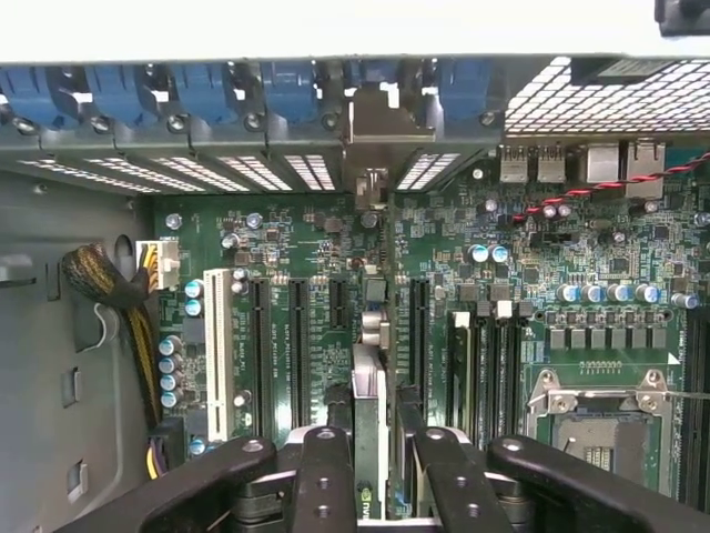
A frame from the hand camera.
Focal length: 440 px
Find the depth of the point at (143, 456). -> 225 millimeters
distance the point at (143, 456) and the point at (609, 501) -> 220 millimeters
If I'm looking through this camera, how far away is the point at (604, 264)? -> 223 millimeters
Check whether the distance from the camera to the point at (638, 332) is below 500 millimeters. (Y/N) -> Y
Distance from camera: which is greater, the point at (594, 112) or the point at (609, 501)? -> the point at (594, 112)
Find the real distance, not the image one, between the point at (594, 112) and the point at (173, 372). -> 221 millimeters
